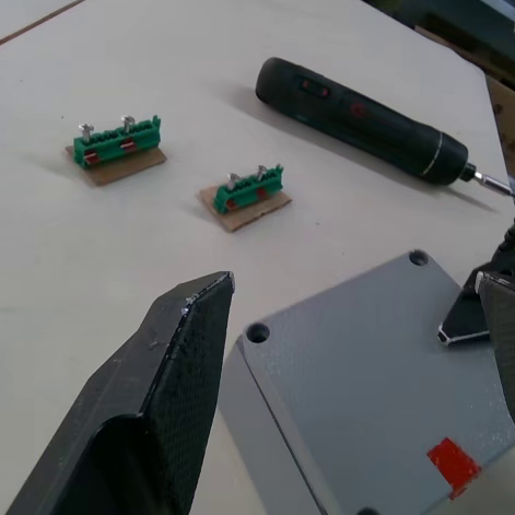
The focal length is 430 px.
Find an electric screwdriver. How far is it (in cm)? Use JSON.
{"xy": [291, 89], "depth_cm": 29.1}
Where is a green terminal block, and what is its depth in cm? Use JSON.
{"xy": [238, 192], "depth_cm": 23.2}
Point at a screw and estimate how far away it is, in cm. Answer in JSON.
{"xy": [85, 127], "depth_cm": 20.3}
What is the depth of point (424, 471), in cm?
13.0
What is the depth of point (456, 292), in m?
0.171
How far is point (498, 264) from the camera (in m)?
0.180
